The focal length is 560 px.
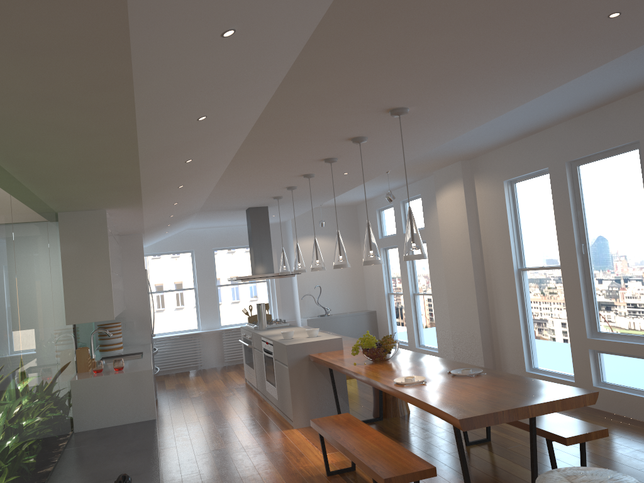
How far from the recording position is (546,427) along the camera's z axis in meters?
3.58

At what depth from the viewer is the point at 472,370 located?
4012mm

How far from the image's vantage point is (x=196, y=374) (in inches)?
374

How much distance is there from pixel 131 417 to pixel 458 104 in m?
3.75

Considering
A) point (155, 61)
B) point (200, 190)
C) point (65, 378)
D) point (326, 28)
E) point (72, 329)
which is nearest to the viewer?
point (155, 61)

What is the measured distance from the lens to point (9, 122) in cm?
233

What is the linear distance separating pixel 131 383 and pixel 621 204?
15.0 feet

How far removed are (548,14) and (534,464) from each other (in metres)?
2.51

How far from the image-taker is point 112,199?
4.46 meters

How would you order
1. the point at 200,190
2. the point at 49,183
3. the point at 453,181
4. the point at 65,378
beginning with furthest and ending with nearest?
the point at 453,181
the point at 200,190
the point at 65,378
the point at 49,183

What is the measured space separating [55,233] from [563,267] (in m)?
4.68

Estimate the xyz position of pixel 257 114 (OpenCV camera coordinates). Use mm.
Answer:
(-395, -777, 3418)

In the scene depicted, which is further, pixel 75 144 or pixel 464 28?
pixel 75 144

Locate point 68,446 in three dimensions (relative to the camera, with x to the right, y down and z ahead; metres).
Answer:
(-1.96, 1.59, 4.32)

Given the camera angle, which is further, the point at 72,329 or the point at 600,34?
the point at 72,329

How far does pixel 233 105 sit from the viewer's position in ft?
9.71

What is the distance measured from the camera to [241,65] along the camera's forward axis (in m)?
2.37

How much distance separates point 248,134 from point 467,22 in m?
1.88

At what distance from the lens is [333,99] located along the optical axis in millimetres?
3285

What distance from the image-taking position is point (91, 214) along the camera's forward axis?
16.2ft

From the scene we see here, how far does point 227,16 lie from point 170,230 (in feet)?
23.7

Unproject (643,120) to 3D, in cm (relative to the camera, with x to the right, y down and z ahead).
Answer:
(258, -97, 447)

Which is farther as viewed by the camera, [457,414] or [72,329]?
[72,329]
